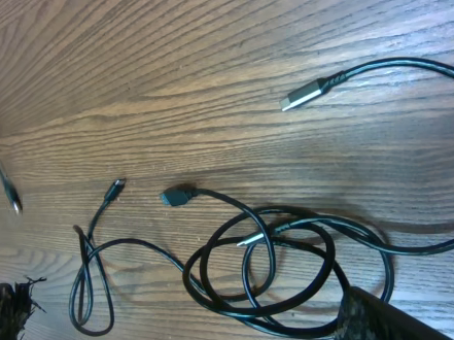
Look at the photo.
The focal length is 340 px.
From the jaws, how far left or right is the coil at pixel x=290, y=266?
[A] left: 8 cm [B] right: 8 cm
[B] right: 8 cm
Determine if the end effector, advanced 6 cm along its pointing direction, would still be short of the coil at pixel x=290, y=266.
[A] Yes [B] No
[A] Yes
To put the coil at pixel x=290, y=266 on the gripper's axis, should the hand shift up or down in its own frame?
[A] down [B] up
[A] down
